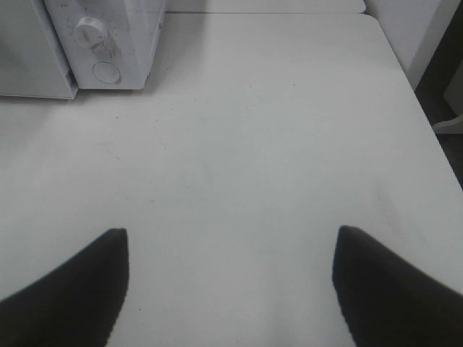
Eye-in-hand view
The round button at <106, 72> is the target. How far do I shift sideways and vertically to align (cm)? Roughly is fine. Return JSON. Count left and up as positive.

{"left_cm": 16, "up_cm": 1}

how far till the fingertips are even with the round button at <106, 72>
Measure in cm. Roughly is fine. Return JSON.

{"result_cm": 41}

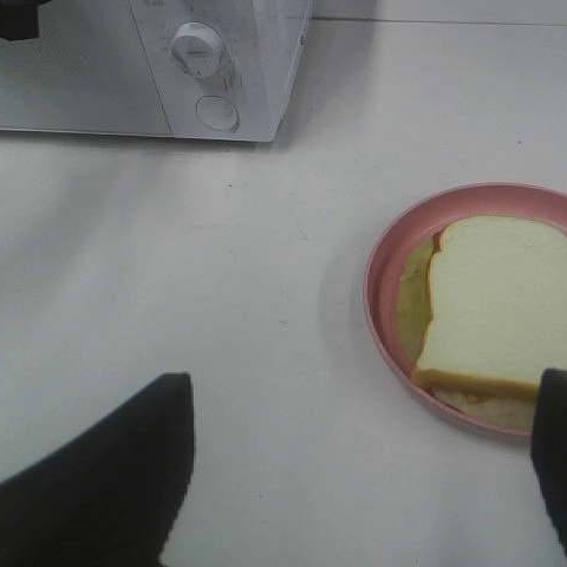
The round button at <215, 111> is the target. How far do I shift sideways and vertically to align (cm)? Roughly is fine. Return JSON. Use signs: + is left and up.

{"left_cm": 12, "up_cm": 1}

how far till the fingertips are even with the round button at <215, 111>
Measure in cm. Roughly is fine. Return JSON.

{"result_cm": 42}

